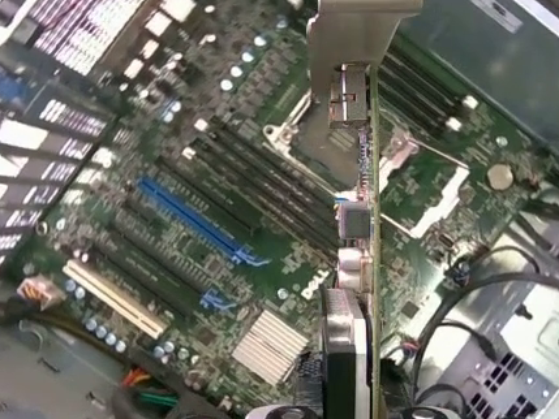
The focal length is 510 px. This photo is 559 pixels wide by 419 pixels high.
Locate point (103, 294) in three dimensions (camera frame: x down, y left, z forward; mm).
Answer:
(63, 128, 387)

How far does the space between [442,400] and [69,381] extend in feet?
0.883

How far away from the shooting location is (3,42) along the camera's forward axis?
25.1 cm

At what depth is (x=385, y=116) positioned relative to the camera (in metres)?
0.387

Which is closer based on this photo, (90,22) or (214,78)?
(90,22)

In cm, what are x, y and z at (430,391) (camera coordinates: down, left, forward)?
(13.7, -11.3, 37.3)

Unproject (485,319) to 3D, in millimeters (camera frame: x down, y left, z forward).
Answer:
(89, -166, 398)

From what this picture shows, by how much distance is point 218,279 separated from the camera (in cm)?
39.6

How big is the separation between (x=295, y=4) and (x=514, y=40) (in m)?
0.160

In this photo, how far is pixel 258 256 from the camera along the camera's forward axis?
0.391 metres

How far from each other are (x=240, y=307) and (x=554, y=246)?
0.255 metres

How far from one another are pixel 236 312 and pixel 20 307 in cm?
14.5

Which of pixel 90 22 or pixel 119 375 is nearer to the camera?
pixel 90 22

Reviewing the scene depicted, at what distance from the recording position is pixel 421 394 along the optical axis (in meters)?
0.371

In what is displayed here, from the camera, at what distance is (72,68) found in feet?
1.129

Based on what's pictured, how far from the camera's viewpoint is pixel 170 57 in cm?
39.5

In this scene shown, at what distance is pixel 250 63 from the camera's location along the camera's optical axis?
0.391m

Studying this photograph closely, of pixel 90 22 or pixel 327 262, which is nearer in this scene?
pixel 90 22

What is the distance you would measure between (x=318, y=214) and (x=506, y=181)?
14.5cm

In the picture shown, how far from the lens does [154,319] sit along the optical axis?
391 mm

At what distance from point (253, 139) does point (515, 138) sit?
0.202 metres
